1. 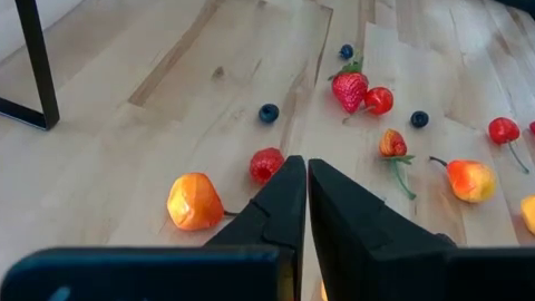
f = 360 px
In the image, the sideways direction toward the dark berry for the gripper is left.
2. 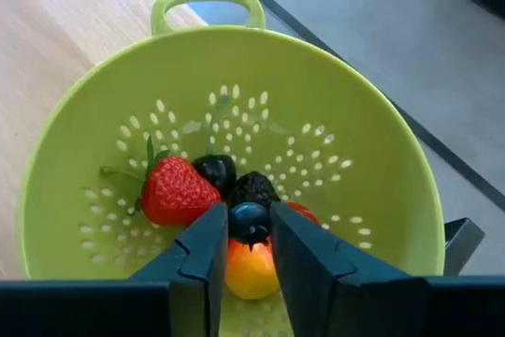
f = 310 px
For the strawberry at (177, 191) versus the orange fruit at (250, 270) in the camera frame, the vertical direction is up.
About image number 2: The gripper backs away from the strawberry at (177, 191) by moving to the right.
